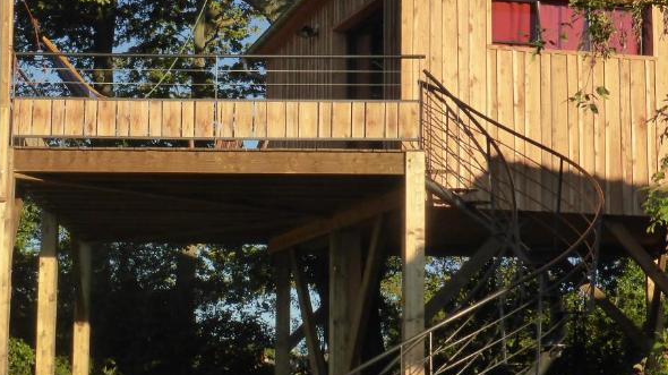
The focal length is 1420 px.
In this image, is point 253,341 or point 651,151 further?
point 253,341

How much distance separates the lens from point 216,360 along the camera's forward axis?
84.7 feet

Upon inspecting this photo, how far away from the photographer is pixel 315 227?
18.0 metres

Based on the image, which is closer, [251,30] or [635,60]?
[635,60]

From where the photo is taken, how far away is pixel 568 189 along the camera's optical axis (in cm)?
1547

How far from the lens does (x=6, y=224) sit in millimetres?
13634

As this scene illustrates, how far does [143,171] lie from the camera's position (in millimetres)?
13785

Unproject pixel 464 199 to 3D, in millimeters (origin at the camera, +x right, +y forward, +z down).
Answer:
(1369, 15004, 129)

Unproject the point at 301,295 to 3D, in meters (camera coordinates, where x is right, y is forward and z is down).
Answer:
(-0.44, 19.46, 1.47)

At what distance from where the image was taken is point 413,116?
46.1 ft

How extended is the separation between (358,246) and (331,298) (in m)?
0.77

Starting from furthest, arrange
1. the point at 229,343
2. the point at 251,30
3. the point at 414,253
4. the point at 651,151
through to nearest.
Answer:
the point at 251,30, the point at 229,343, the point at 651,151, the point at 414,253

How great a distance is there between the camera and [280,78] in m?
21.2

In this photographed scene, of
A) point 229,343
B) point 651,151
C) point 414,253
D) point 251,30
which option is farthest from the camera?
point 251,30

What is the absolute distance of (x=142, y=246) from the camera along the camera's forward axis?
98.6 ft

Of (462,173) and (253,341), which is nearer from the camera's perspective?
(462,173)

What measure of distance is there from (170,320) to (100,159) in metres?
12.5

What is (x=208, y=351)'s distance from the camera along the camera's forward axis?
84.6ft

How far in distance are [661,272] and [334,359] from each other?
4021 mm

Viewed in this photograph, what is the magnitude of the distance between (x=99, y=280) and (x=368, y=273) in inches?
505

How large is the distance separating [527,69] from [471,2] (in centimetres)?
95

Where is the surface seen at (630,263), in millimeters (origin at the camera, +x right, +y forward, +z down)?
(5490, 26778, 1402)

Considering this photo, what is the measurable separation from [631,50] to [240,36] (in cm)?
1506
